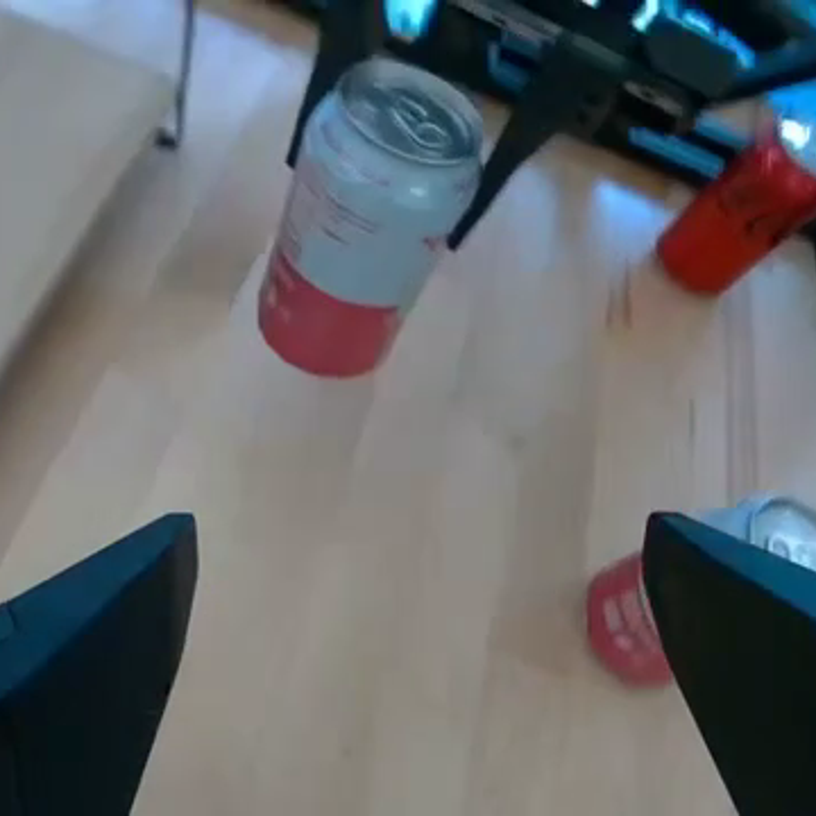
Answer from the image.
How far is the held can from the end of the gripper fingers?
=> 18 centimetres away.
